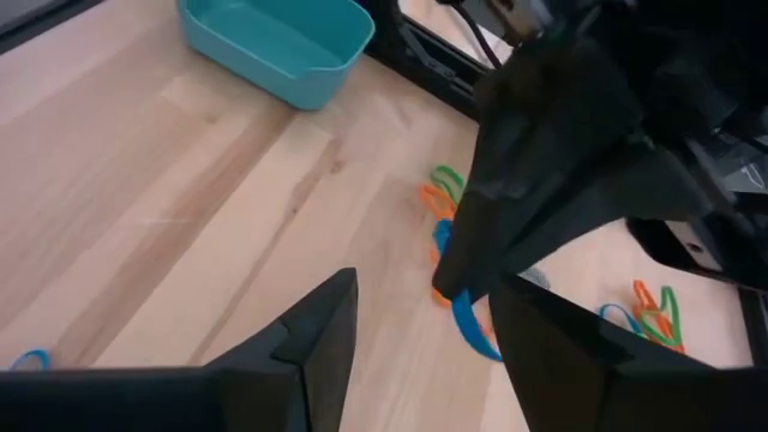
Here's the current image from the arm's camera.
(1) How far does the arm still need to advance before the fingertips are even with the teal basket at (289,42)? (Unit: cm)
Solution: 31.3 cm
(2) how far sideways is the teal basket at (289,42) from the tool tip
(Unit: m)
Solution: left by 0.105 m
